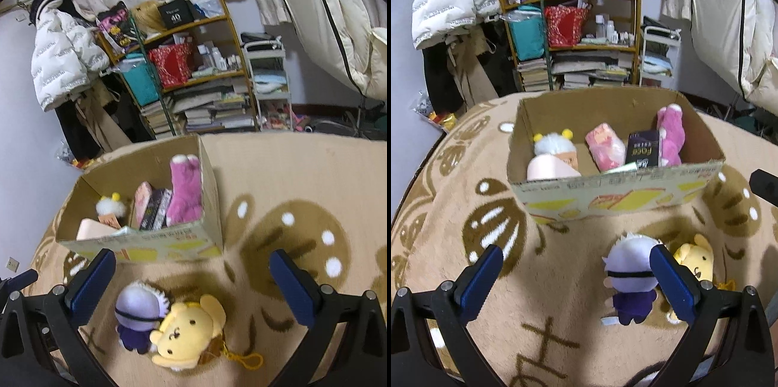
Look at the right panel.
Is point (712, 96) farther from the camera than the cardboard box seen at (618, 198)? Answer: Yes.
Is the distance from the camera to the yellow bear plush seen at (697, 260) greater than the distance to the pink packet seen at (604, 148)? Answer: No.
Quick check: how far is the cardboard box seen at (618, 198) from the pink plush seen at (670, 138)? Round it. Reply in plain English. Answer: Straight line: 0.11 metres.
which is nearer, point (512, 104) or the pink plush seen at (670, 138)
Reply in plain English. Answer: Pretty sure it's the pink plush seen at (670, 138).
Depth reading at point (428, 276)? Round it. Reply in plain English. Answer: 0.19 metres, roughly.
